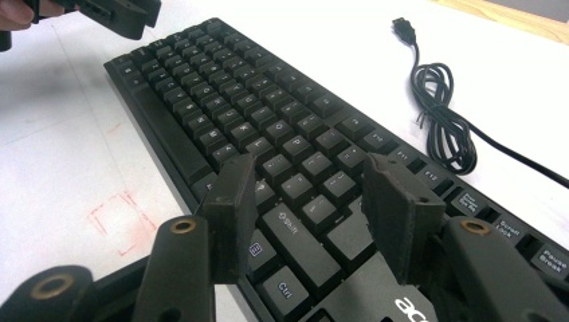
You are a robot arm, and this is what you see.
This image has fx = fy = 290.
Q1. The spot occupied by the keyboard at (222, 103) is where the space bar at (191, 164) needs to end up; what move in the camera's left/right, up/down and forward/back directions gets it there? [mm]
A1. right: 12 millimetres / up: 44 millimetres / forward: 33 millimetres

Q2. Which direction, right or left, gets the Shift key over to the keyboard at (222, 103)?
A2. left

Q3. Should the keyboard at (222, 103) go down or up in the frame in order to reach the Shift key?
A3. down

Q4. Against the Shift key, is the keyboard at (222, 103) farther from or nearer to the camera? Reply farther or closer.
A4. farther

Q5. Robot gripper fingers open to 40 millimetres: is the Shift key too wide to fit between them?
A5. no

